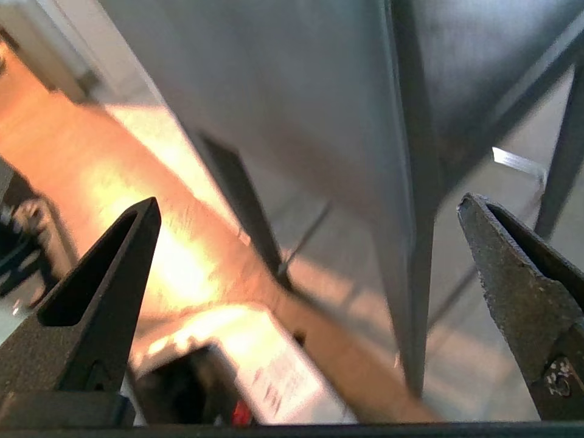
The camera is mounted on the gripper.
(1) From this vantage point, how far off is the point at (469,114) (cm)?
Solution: About 31.1 cm
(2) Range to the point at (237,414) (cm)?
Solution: About 53.9 cm
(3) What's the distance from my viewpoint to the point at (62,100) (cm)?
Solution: About 184.1 cm
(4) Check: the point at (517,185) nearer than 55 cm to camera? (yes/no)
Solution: No
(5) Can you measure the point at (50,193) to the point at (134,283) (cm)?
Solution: About 158.6 cm
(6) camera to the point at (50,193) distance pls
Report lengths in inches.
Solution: About 56.2 in
